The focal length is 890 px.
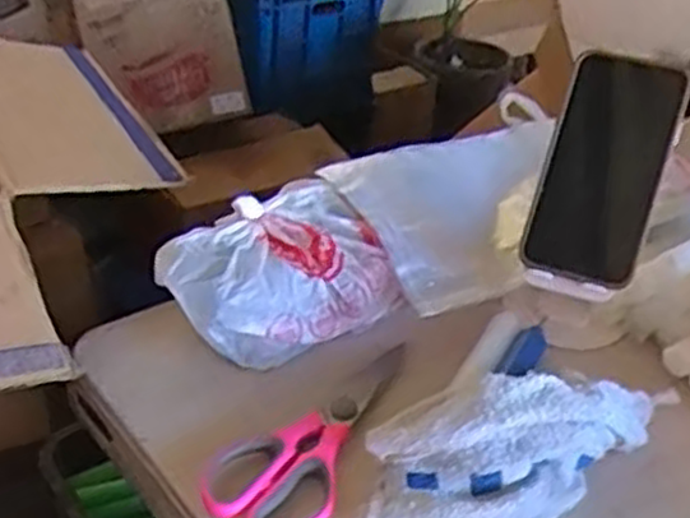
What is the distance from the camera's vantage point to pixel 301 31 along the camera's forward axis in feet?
6.866

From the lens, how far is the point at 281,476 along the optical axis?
20.57 inches

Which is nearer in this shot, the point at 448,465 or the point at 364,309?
the point at 448,465

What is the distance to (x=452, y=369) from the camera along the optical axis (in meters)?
0.620

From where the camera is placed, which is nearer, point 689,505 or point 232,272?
point 689,505

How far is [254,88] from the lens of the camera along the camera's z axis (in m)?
2.113

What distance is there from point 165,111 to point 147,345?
1050mm

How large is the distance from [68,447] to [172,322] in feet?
1.670

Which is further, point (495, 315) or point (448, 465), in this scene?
point (495, 315)

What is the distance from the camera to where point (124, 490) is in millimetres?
1041

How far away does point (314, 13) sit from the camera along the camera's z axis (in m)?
2.081

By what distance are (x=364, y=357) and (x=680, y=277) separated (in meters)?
0.234

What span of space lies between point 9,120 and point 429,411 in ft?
1.840

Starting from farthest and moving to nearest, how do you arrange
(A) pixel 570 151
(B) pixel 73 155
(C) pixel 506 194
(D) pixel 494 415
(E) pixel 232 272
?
(B) pixel 73 155 > (C) pixel 506 194 > (A) pixel 570 151 > (E) pixel 232 272 > (D) pixel 494 415

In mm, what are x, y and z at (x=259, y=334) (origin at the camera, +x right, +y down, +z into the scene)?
(-58, 52, 599)

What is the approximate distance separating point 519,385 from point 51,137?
23.66 inches

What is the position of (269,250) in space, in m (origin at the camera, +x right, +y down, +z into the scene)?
(-0.052, -0.005, 0.617)

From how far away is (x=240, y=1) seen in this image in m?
2.071

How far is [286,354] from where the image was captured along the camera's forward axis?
62.2cm

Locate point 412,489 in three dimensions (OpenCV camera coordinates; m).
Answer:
(0.039, 0.131, 0.498)

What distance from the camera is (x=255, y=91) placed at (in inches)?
83.09

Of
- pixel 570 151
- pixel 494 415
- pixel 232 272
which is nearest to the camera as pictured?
pixel 494 415

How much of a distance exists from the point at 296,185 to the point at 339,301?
9.9 cm
